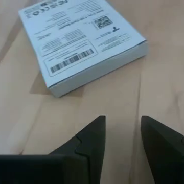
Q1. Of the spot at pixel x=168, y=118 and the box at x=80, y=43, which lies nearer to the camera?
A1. the spot at pixel x=168, y=118

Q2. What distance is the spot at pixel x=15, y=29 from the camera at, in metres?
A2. 0.181 m

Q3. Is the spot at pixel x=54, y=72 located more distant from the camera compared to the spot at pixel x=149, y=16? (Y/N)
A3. N

